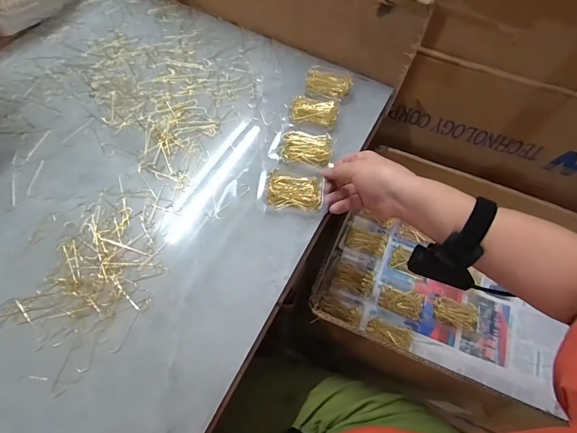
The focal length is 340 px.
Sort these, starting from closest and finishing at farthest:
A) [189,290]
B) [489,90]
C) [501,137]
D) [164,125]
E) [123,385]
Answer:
[123,385]
[189,290]
[164,125]
[489,90]
[501,137]

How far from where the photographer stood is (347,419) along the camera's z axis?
47.1 cm

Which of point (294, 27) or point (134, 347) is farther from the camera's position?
point (294, 27)

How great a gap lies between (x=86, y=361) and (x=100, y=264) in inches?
4.17

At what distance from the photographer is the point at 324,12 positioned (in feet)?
1.769

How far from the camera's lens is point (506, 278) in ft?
1.156

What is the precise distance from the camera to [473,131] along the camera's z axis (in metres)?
0.647

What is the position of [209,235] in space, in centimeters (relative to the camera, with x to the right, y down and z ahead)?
(-10.1, 2.3, 43.2)

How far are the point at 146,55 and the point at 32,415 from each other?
538 mm

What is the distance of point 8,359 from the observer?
35.7cm

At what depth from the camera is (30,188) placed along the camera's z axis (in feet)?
1.473

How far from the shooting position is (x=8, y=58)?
22.16 inches

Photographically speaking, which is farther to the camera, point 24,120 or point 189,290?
point 24,120

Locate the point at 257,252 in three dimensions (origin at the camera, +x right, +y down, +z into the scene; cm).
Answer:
(-3.8, 4.5, 42.6)

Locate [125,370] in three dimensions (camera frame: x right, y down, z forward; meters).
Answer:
(-0.169, 0.160, 0.354)

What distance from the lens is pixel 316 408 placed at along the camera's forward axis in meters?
0.485

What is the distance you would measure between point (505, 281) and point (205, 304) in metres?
0.325

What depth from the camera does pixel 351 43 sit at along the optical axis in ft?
1.841

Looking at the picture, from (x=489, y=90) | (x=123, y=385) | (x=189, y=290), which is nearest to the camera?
(x=123, y=385)

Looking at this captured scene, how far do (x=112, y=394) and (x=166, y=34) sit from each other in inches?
22.71

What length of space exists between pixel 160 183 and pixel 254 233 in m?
0.149

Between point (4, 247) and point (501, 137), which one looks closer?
point (4, 247)

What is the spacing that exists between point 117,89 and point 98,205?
0.213 m
